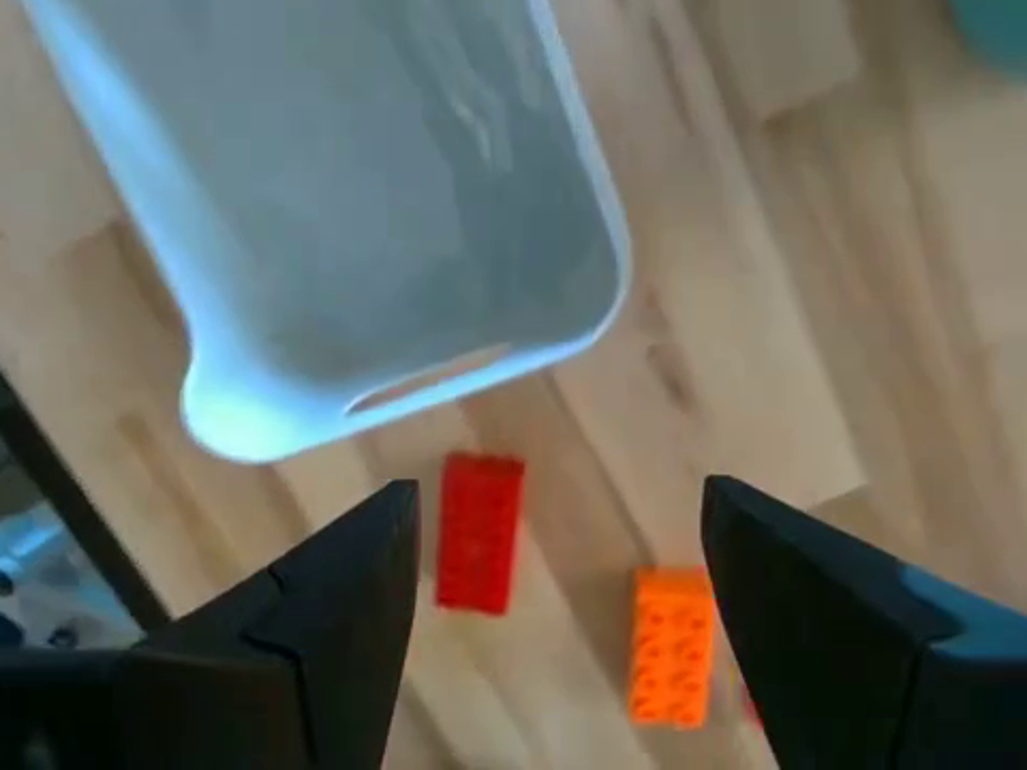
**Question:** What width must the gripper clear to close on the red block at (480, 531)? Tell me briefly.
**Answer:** That'd be about 3.3 centimetres.

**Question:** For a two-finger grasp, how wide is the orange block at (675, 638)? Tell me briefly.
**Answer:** Approximately 3.3 centimetres.

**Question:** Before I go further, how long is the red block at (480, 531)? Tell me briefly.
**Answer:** It's about 6.8 centimetres long.

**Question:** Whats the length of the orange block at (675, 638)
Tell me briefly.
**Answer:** About 6.8 centimetres, I think.

